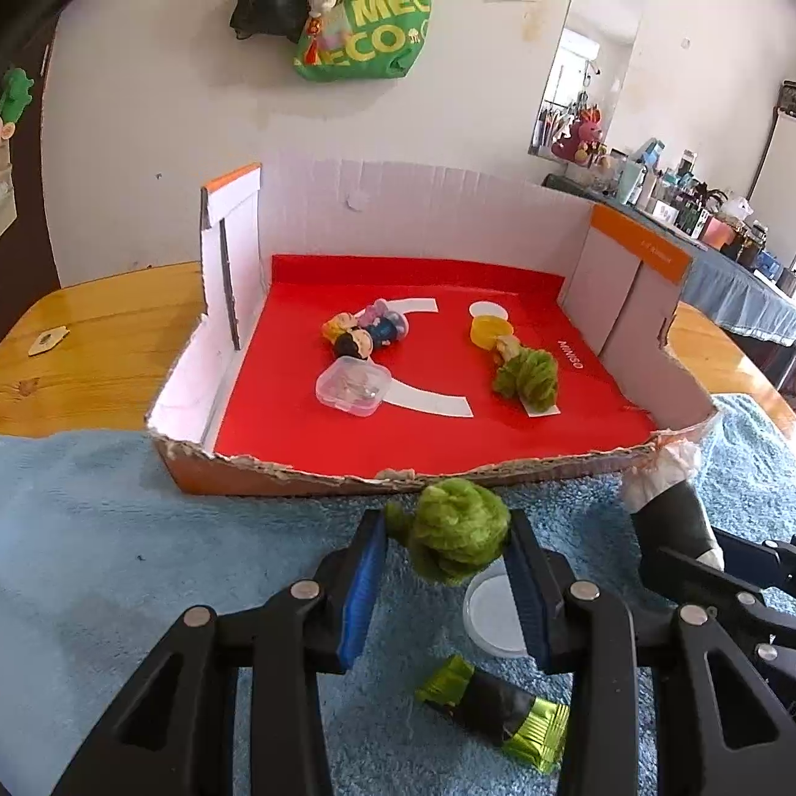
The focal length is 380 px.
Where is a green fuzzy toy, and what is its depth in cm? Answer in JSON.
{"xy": [455, 534], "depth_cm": 9.7}
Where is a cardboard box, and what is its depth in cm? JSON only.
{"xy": [431, 222], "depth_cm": 26.7}
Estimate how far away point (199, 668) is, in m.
0.048
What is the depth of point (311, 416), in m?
0.185
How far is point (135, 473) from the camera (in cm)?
13.8
